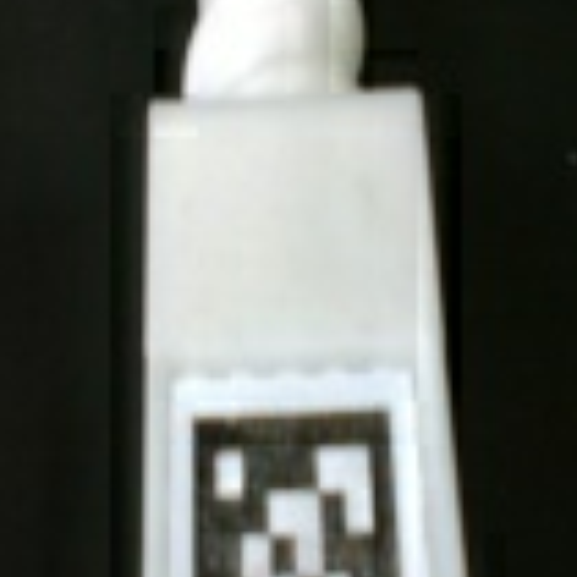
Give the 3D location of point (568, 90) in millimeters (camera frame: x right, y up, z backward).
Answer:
(43, 17, -138)

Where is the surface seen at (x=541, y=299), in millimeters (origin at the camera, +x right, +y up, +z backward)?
(36, -1, -127)

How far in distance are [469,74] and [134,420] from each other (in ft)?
0.200

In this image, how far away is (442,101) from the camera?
0.137m

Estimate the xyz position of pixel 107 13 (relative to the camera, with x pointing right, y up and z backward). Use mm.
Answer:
(-29, 25, -140)

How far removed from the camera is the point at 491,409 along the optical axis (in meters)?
0.121

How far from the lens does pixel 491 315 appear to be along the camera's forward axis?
12.6 cm

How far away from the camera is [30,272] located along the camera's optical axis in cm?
12.5

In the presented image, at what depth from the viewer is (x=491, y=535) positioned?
11.5 cm

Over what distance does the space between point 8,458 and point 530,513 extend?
70 mm

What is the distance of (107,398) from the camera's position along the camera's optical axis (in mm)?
119

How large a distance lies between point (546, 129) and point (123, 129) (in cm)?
6.5

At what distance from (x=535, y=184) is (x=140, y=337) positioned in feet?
0.198

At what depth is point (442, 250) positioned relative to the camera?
12.8 centimetres

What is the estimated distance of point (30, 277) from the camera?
0.408 feet

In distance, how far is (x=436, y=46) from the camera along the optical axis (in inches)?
5.52
